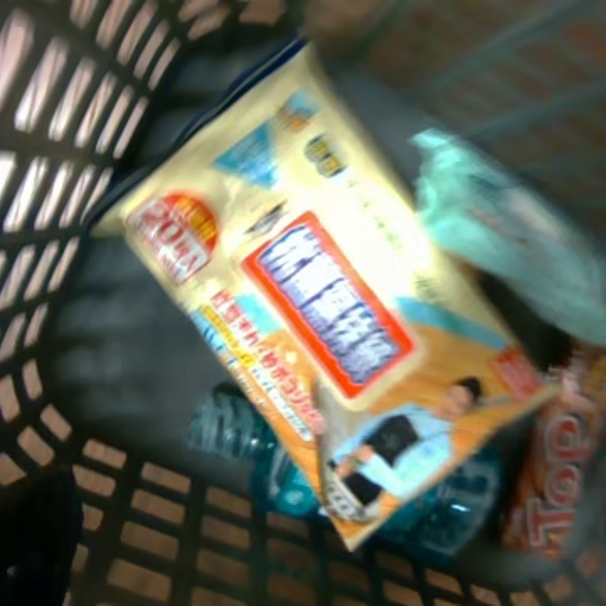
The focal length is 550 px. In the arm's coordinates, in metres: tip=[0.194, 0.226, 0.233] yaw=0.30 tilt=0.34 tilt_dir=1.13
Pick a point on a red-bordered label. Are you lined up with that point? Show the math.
Red-bordered label: pixel (357, 339)
Going straight down, the gripper lands at: (259, 306)
Gap right in the picture ≈ 0.045 m
Gap up in the picture ≈ -0.016 m
Picture right, in the arm's axes = (cos(yaw), sin(yaw)) = (cos(0.30), sin(0.30)) = (0.955, 0.296)
Picture up, in the arm's axes = (-sin(yaw), cos(yaw)) = (-0.296, 0.955)
Move = gap right × picture right + gap up × picture up = 0.045 × (0.955, 0.296) + (-0.016) × (-0.296, 0.955) = (0.048, -0.002) m
Target = tip + move = (0.194, 0.226) + (0.048, -0.002) = (0.242, 0.224) m
Distance to move = √(0.048² + (-0.002)²) = 0.048 m
Lined up (within 0.02 m)? 0.048 ≥ 0.02, so no
